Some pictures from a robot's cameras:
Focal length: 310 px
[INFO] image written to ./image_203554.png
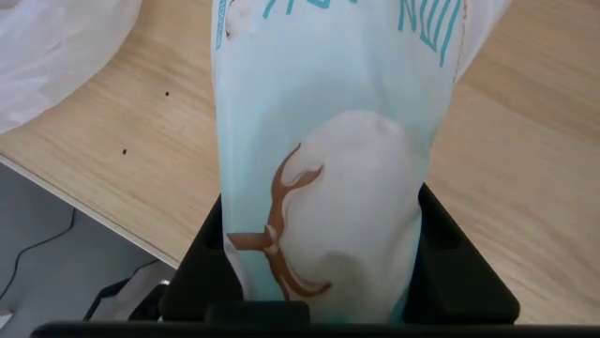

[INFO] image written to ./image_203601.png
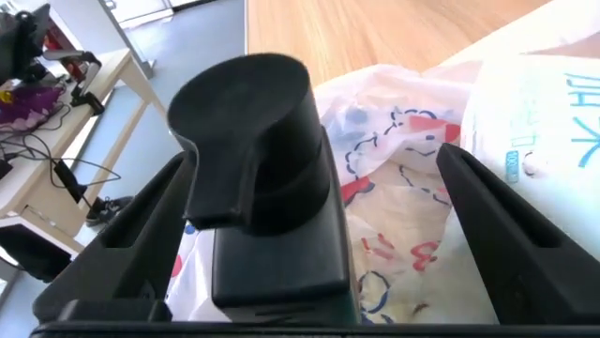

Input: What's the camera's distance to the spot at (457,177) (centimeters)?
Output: 10.6 cm
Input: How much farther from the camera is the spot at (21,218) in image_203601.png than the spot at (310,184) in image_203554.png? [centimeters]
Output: 61.1 cm
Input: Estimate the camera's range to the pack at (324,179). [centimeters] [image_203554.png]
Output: 6.9 cm
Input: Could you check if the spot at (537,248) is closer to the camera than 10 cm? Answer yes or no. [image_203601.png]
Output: yes
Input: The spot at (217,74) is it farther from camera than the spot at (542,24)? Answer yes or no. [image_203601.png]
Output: no
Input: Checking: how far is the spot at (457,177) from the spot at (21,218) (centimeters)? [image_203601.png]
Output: 89.6 cm
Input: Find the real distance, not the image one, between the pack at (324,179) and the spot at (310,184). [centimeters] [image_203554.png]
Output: 0.3 cm
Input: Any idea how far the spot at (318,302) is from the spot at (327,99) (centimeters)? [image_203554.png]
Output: 4.8 cm
